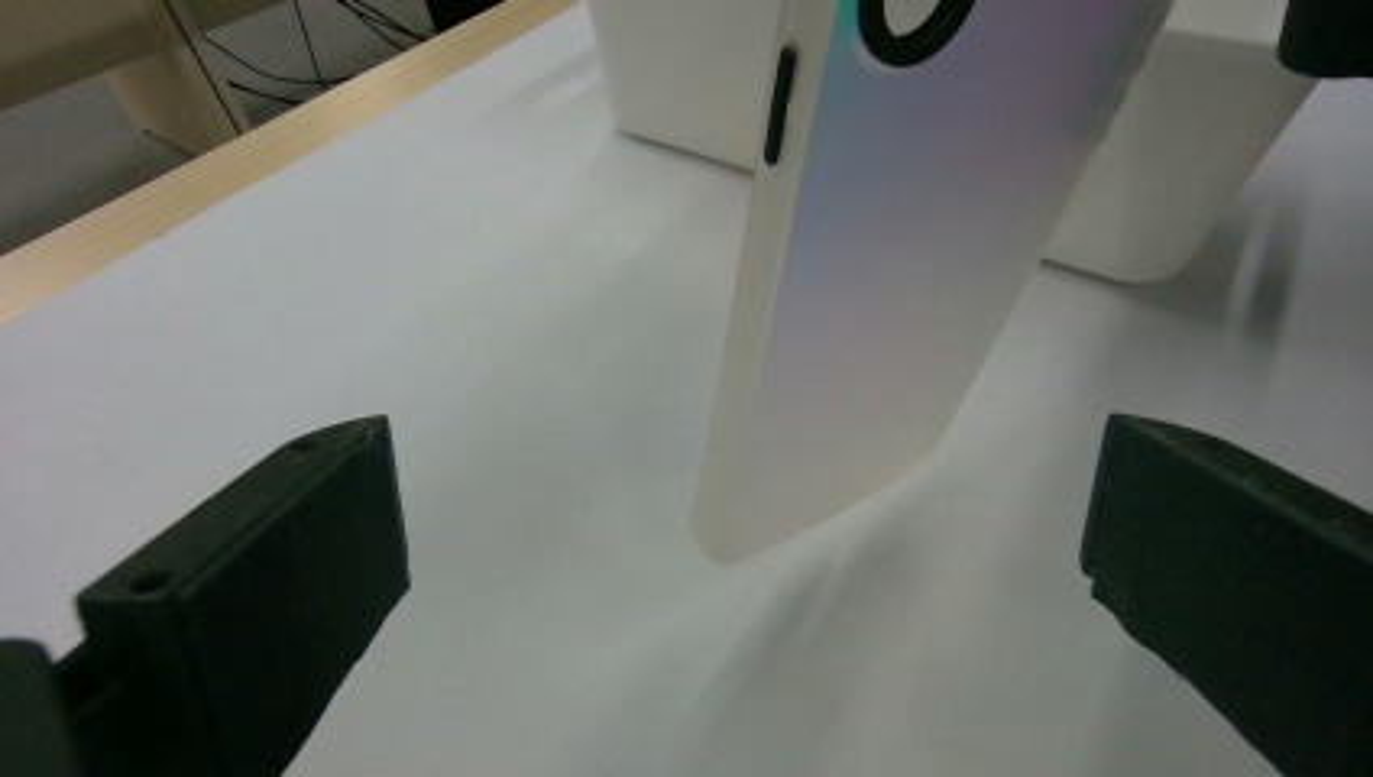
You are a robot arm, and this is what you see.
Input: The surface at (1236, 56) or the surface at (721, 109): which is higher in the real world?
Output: The surface at (1236, 56) is higher.
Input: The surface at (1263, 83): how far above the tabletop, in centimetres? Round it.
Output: It's 9 cm up.
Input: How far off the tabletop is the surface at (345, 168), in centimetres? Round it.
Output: It's 0 cm up.
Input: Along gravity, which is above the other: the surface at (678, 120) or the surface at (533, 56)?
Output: The surface at (678, 120) is higher.
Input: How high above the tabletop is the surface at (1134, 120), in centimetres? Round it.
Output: It's 7 cm up.
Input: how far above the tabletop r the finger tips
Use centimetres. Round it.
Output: The tips are 10 cm up.
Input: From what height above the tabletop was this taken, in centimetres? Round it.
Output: It's 19 cm up.
